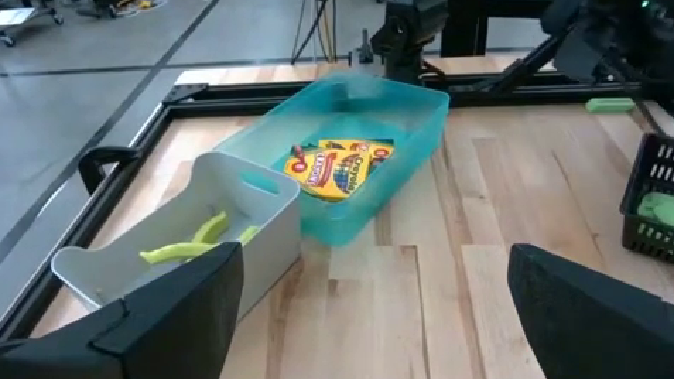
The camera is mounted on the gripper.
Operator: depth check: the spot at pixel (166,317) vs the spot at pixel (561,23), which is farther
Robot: the spot at pixel (561,23)
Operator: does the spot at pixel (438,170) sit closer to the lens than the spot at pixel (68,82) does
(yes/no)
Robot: yes
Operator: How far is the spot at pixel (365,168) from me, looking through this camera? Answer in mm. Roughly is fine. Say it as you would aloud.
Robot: five hundred thirty-five millimetres
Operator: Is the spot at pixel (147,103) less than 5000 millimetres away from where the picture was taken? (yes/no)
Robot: yes
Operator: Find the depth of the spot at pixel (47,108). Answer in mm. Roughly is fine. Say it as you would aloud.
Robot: two thousand five hundred ninety-seven millimetres
